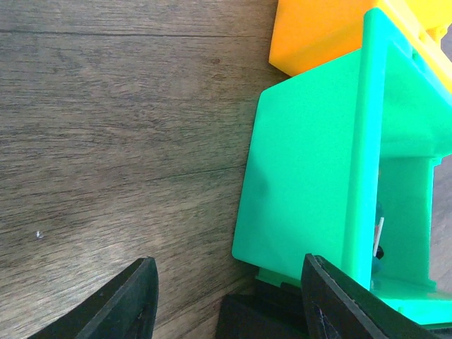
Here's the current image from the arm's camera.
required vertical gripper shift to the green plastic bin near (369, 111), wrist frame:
4.9 centimetres up.
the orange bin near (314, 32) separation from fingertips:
12.8 centimetres.
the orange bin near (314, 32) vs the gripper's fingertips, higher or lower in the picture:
Higher.
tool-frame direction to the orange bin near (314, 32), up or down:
Up.
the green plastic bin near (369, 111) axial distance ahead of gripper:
3.0 centimetres.
